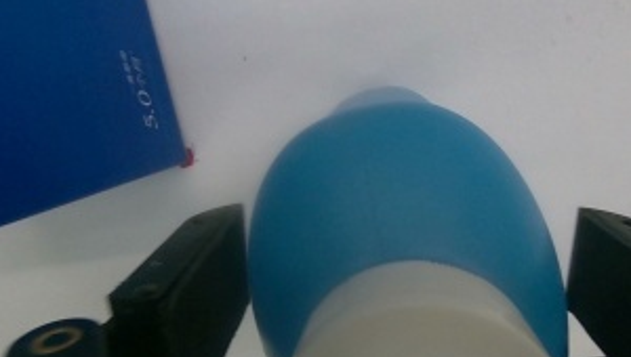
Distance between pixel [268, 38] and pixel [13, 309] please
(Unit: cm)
About 20.6 cm.
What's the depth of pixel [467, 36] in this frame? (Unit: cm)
About 22.0 cm.
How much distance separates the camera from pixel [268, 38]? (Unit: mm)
About 233 mm.
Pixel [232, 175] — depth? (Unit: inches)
About 9.7 in.
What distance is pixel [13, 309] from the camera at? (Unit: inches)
About 10.6 in.
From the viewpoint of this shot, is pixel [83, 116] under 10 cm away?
No.
